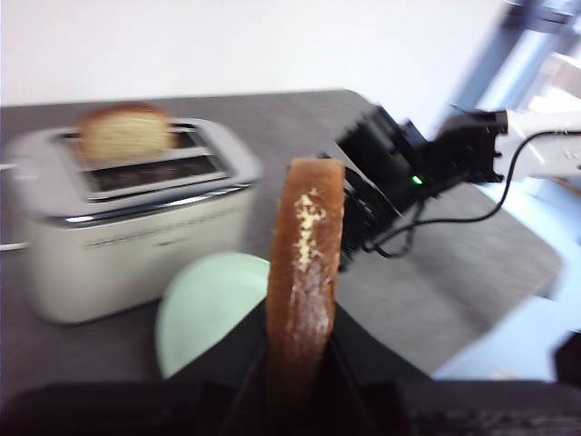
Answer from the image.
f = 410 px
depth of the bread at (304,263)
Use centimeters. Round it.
9
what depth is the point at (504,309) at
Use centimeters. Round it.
72
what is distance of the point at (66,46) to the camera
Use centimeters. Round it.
75
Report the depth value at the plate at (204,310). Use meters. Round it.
0.49
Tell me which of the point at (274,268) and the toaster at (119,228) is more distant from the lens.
toaster at (119,228)
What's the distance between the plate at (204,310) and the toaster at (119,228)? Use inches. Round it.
6
